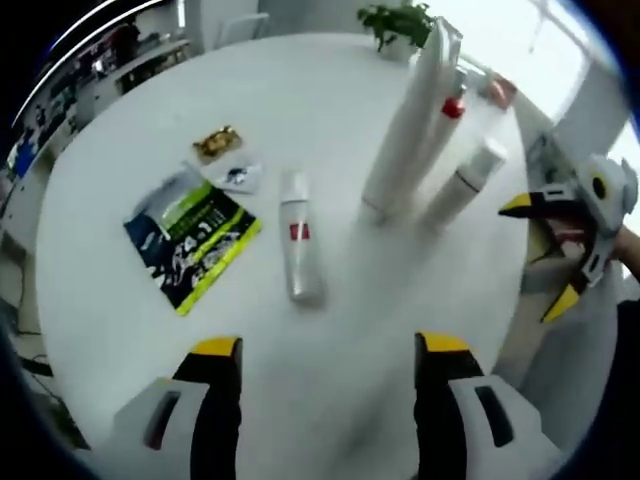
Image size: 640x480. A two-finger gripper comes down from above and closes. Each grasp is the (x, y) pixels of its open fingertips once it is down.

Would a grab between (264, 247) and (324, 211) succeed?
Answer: No

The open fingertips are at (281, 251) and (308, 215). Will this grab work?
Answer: No

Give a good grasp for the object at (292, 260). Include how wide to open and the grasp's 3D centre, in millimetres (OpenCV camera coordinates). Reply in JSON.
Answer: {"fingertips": [[269, 233], [320, 228]], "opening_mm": 47, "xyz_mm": [-27, -7, 192]}

